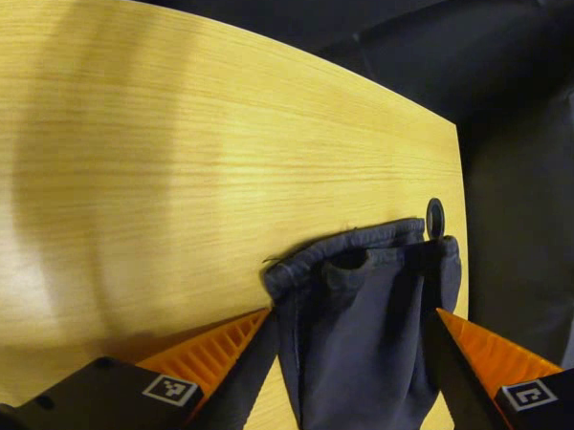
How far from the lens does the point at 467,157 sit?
36.7 cm

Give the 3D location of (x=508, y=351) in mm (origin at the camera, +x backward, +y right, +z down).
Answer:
(-78, 74, 59)

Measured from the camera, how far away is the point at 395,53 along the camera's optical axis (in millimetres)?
432

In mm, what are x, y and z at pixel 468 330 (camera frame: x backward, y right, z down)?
(-101, 70, 56)

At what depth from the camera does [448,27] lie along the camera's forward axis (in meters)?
0.343

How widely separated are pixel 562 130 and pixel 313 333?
0.385 metres

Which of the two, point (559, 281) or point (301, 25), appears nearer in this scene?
point (559, 281)

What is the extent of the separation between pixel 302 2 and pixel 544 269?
0.605 meters

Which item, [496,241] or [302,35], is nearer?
[496,241]

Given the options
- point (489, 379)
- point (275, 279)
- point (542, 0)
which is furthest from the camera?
point (542, 0)

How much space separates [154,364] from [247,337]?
1.60 inches

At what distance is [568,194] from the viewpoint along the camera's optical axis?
0.848 ft

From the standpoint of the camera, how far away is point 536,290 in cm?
30.6

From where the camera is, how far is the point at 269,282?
154 mm

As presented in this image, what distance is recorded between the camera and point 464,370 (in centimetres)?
7.7

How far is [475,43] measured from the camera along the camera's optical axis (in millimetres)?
320

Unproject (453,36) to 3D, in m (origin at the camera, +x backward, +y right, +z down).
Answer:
(-0.344, 0.240, -0.316)

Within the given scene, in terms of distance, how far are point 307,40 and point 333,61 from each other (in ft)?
0.238

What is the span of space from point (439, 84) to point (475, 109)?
0.268 ft

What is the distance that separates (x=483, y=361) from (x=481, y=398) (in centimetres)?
2.1

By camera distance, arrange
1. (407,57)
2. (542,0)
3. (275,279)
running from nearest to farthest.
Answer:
(275,279) → (542,0) → (407,57)

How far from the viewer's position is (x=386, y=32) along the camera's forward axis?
1.358 ft

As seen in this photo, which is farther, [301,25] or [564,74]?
[301,25]
